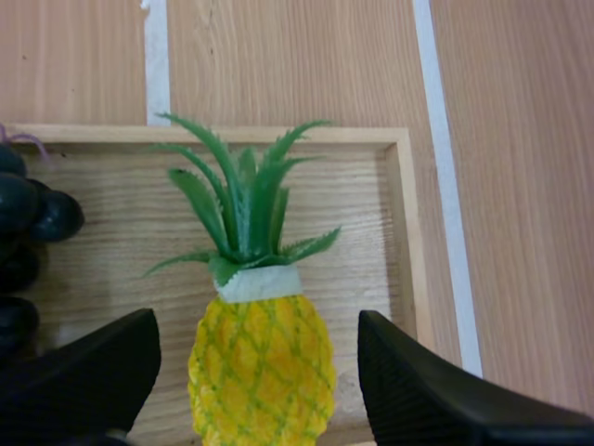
Does the surface at (x=174, y=155) lie beyond 39 centimetres of the camera? No
How much distance separates the camera from the surface at (x=279, y=82)? Report lengths in cm. 20.5 centimetres
Is the separation between the surface at (x=340, y=152) and the camera under 10 centimetres? No
How far back from the lens is the surface at (x=325, y=262)? Report lengths in cm. 18.8 centimetres
How much distance lies between the surface at (x=340, y=152) and the surface at (x=446, y=117), point to point? Report lengths in cm. 7.8 centimetres
